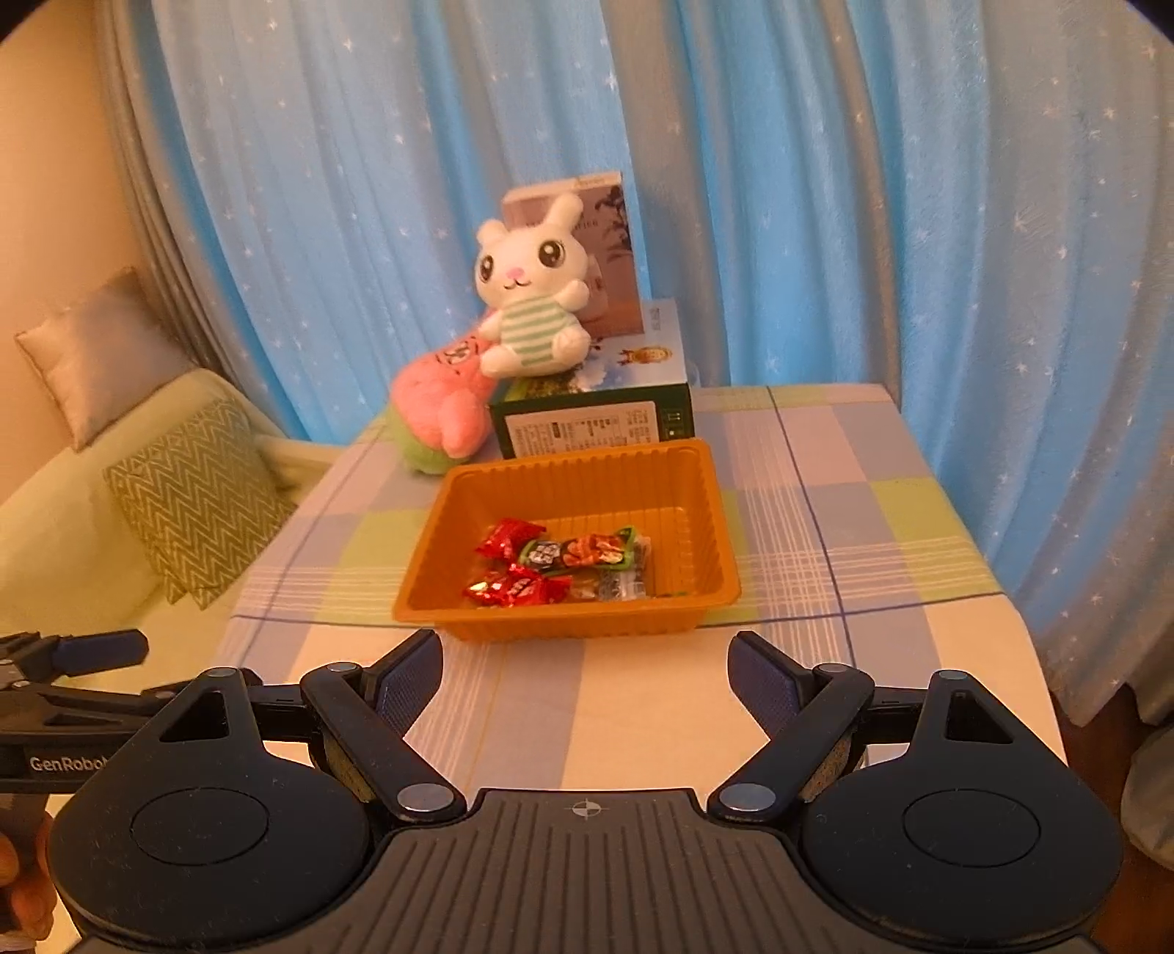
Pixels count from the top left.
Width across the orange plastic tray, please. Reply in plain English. Measured across, the orange plastic tray comes to 270mm.
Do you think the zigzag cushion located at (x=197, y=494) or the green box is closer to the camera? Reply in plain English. Of the two, the zigzag cushion located at (x=197, y=494) and the green box, the one nearest the camera is the green box.
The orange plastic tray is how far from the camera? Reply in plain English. By my estimate, the orange plastic tray is 549mm from the camera.
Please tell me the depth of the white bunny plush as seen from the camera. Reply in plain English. From the lens, the white bunny plush is about 497mm away.
